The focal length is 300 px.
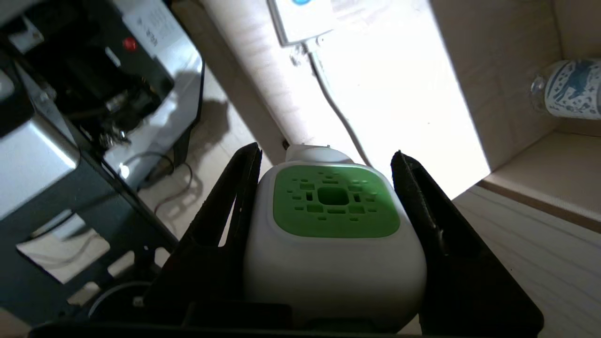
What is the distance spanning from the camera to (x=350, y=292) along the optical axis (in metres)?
0.07

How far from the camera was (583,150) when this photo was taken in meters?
0.37

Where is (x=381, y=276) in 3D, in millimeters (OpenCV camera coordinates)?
(18, 25, 70)

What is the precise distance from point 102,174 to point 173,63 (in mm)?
561

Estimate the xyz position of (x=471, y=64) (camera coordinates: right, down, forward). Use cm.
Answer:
(21.5, -13.4, 38.3)

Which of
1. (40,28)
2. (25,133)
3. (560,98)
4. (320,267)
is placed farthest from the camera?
(40,28)

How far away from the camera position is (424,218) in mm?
87

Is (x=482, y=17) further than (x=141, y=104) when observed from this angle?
No

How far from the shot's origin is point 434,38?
0.37 metres

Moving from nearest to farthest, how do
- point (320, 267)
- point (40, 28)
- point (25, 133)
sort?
1. point (320, 267)
2. point (25, 133)
3. point (40, 28)

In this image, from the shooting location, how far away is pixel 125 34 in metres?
0.74

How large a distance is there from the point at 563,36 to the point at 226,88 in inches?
34.22

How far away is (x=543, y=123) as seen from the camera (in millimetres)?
423

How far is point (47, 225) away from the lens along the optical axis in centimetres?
29.4

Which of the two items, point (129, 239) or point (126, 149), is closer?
point (129, 239)

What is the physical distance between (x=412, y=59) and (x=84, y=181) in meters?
0.39

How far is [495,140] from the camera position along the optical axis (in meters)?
0.41

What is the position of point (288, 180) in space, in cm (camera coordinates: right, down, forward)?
(-0.4, 0.3, 9.2)

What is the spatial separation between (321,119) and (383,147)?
0.289 ft

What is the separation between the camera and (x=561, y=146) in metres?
0.39

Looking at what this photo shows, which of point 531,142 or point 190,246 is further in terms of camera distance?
point 531,142

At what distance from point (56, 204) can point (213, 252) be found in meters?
0.31

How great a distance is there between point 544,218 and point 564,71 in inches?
7.10
